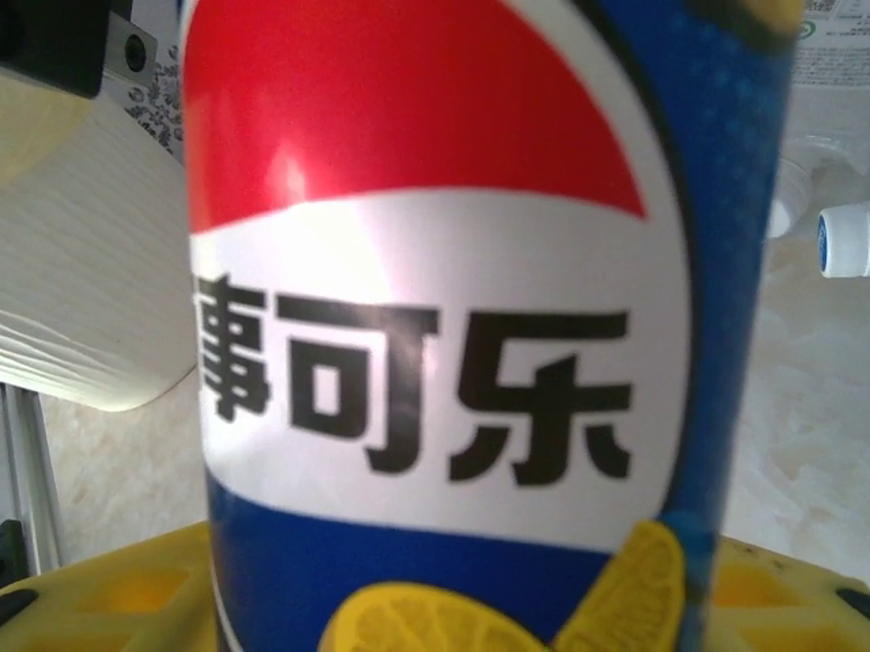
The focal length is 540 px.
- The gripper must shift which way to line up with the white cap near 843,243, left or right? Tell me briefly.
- Going by the photo, right.
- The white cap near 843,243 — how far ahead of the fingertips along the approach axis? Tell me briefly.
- 0.139 metres along the approach axis.
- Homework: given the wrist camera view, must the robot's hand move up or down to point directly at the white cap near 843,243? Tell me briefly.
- Up, in the camera frame.
